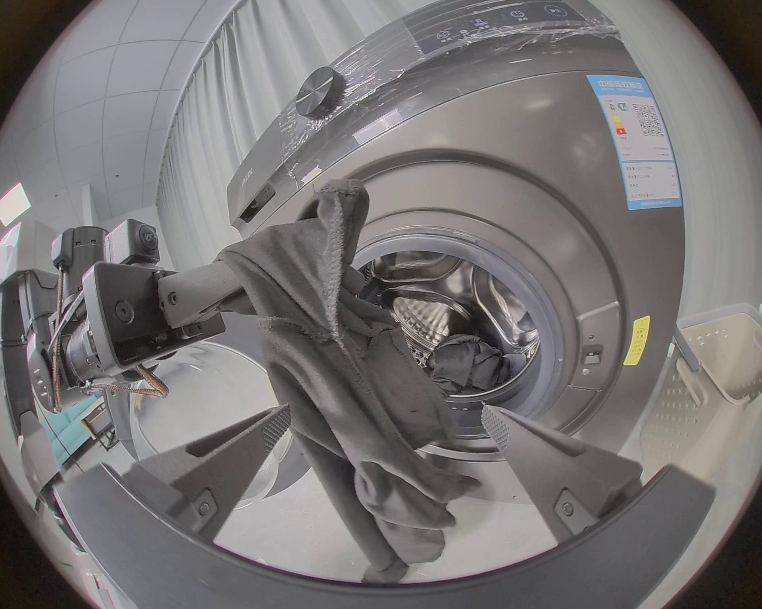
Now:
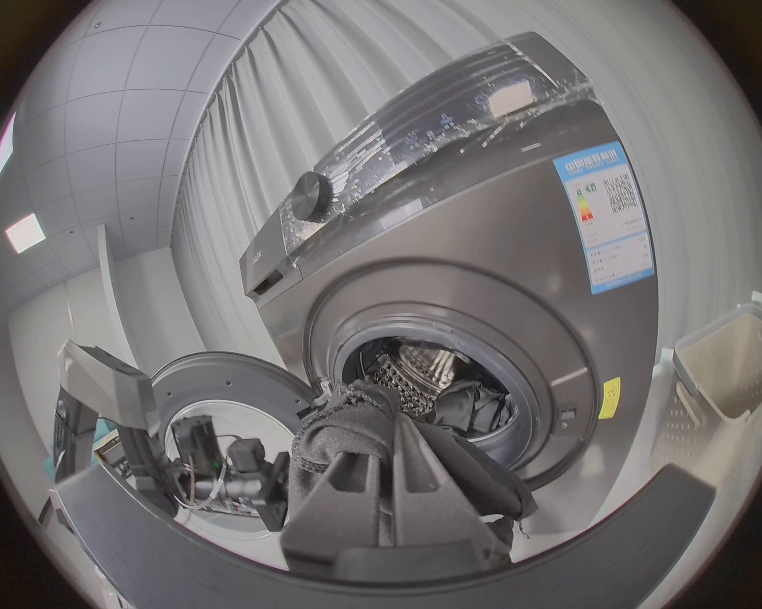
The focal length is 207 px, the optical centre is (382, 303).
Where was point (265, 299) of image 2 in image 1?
[253, 226]
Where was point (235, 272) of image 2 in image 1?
[221, 220]
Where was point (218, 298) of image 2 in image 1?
[205, 254]
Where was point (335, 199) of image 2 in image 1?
[347, 94]
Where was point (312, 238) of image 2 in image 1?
[316, 138]
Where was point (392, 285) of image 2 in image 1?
[407, 187]
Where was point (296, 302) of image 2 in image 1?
[287, 221]
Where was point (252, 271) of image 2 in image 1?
[240, 194]
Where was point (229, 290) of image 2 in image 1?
[215, 245]
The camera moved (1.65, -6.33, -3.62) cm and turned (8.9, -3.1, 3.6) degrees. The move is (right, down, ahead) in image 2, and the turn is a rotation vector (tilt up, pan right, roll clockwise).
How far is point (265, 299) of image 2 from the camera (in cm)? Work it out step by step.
Match in image 1: (253, 226)
Lens distortion: too large to triangulate
Estimated depth ≈ 38.2 cm
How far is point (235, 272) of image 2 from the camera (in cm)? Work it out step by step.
Match in image 1: (221, 220)
Lens distortion: too large to triangulate
Estimated depth ≈ 143.6 cm
